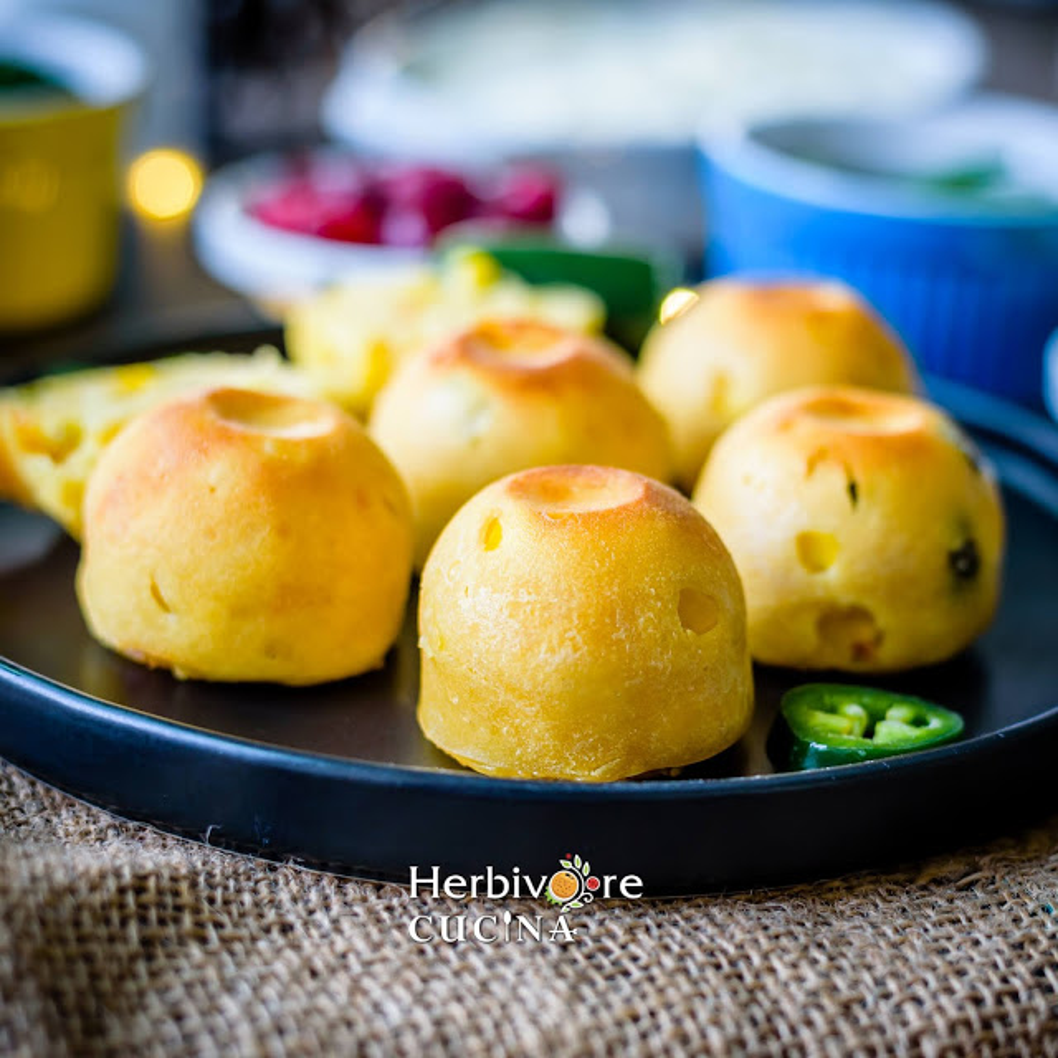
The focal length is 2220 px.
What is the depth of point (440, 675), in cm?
31.2
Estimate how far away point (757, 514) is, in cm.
34.0
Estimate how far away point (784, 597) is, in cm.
33.9
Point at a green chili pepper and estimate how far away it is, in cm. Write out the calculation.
Pixel: (860, 724)
Edges: (787, 724), (962, 724)
Span in the image = 962 - 787 = 175 px
Actual span ~ 2.5 cm
Distance = focal length * actual span / span in the image = 2220 * 2.5 / 175 = 31.7 cm
